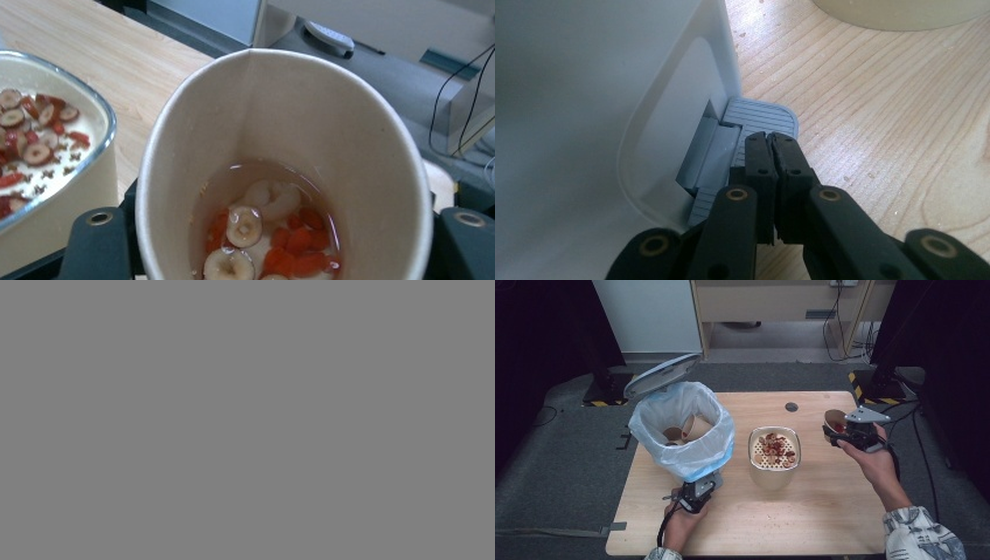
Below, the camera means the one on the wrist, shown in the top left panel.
> Please tell me whether pixel 433,224 or the paper cup located at 279,179 is farther from the camera. Reply in plain English.
Between the paper cup located at 279,179 and pixel 433,224, the one that lies farther from the camera is the paper cup located at 279,179.
> Please tell me whether pixel 444,130 or pixel 56,164 is farther from the camera. Reply in plain English.
Between pixel 56,164 and pixel 444,130, the one that lies farther from the camera is pixel 444,130.
> Please tell me whether pixel 112,223 or pixel 414,126 is farther from the camera. Reply in plain English.
Between pixel 414,126 and pixel 112,223, the one that lies farther from the camera is pixel 414,126.
